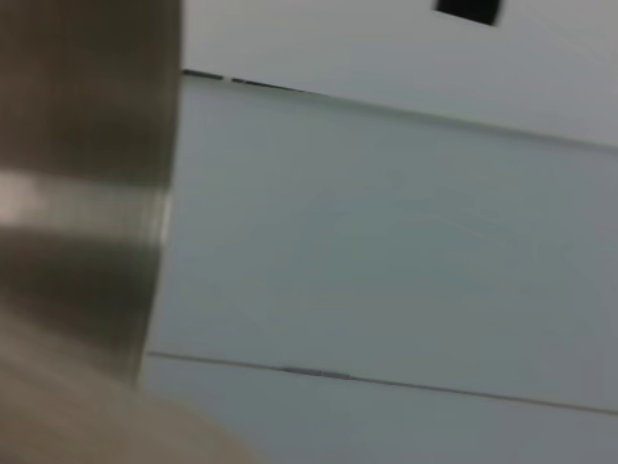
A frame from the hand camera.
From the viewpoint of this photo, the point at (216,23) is 84.0 centimetres away.
